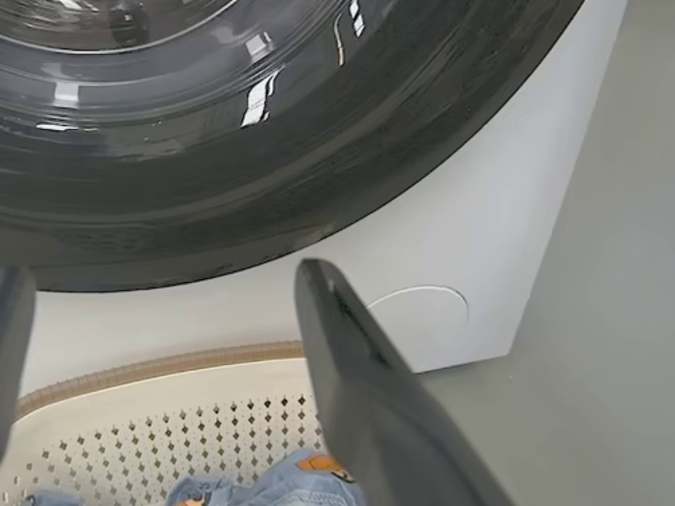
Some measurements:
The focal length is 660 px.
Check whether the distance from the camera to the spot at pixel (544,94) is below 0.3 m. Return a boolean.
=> False
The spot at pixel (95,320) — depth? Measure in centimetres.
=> I'd estimate 43.2 cm.
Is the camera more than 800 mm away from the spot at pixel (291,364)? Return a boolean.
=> False
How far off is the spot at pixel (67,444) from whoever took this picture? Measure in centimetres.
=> Approximately 44.2 cm.
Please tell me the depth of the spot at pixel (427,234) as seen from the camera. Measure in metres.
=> 0.480 m, roughly.
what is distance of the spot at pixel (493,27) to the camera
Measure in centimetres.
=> Depth: 33.0 cm.
